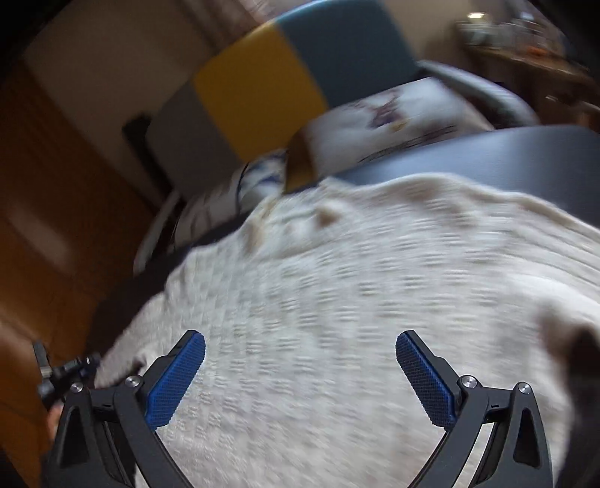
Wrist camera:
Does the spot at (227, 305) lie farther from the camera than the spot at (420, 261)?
Yep
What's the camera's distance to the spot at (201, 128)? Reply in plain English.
I'd estimate 72.8 centimetres.
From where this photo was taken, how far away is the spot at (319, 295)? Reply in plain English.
Roughly 19.4 centimetres.
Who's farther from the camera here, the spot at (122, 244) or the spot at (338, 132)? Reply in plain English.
The spot at (122, 244) is the more distant one.
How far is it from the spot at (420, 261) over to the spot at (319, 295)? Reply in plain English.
approx 8.8 centimetres
